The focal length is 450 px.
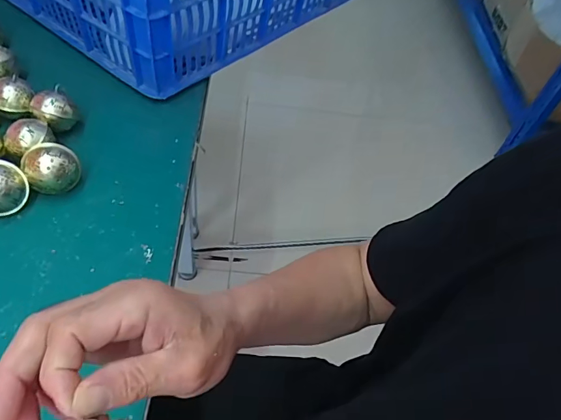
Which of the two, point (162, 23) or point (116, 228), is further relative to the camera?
point (162, 23)

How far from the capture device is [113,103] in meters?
0.651

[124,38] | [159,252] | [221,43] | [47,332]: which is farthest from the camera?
[221,43]

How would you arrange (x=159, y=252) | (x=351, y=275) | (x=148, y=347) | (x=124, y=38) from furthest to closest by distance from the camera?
(x=124, y=38) > (x=159, y=252) > (x=351, y=275) > (x=148, y=347)

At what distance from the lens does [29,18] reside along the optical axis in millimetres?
823

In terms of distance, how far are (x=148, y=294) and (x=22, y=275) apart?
0.301 metres

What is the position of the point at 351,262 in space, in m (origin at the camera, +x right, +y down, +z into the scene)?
(0.073, 0.054, 0.460)

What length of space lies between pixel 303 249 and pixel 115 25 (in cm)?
103.8

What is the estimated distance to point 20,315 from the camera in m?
0.445

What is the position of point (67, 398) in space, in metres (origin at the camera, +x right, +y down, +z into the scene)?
(-0.108, 0.096, 0.223)

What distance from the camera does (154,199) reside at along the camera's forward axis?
55.6cm

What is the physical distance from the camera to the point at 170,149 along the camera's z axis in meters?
0.604

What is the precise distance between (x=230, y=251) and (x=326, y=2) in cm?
78.4

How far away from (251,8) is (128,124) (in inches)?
12.33

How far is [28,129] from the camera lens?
53.4 centimetres

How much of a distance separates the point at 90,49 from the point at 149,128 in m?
0.221

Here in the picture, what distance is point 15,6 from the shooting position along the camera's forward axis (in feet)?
2.840

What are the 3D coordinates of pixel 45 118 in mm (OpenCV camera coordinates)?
(-304, -118, 571)

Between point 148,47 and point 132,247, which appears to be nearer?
point 132,247

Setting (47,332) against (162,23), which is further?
(162,23)

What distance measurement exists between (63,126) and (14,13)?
1.480 feet

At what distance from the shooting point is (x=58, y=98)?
1.913 feet

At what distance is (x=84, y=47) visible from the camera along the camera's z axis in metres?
0.740
